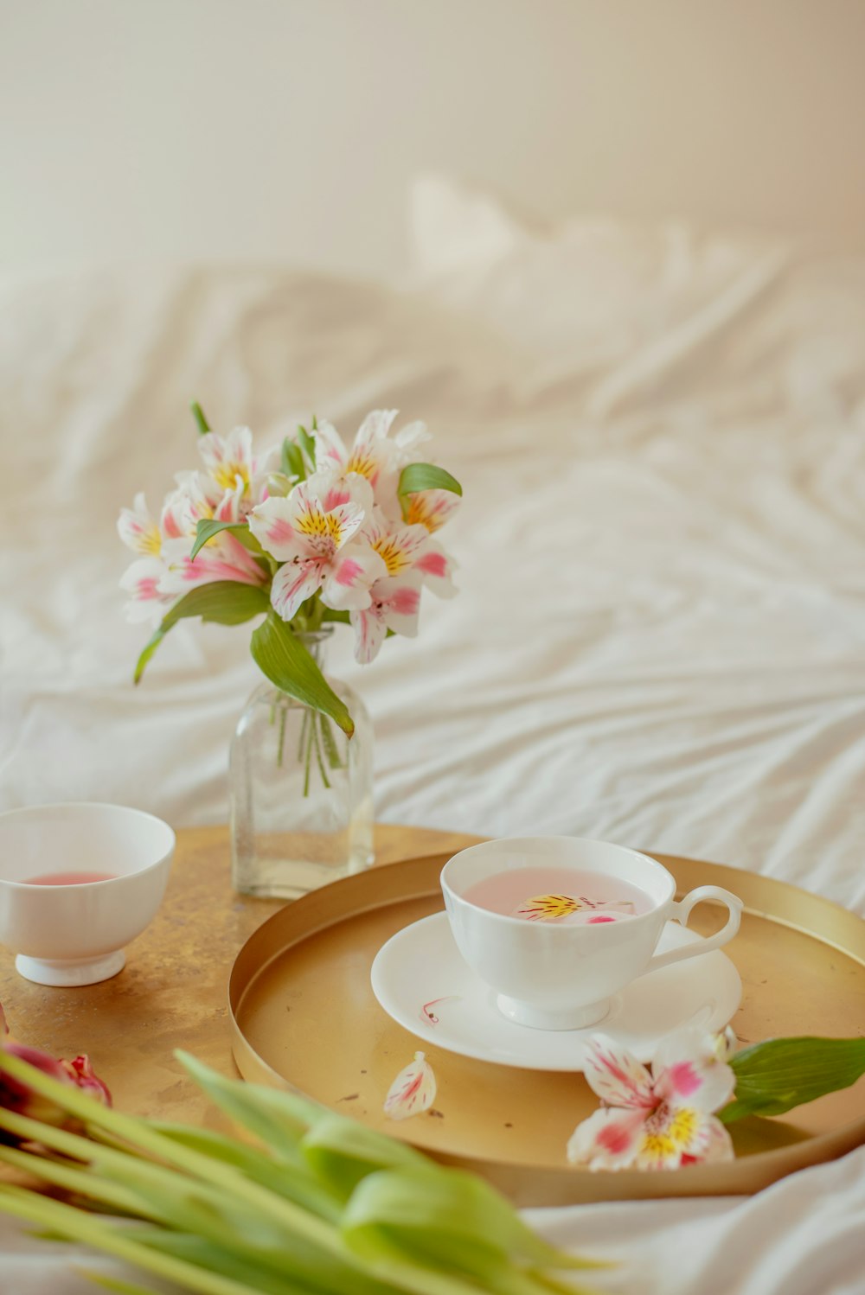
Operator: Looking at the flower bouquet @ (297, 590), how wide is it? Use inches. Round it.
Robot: 6 inches
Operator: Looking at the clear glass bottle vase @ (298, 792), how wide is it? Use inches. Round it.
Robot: 3 inches
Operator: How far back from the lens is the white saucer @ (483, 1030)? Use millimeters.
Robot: 823 millimeters
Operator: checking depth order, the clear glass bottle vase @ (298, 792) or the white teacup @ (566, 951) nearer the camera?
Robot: the white teacup
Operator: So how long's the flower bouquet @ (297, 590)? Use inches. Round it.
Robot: 9 inches
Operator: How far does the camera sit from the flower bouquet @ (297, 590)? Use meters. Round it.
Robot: 0.90 meters
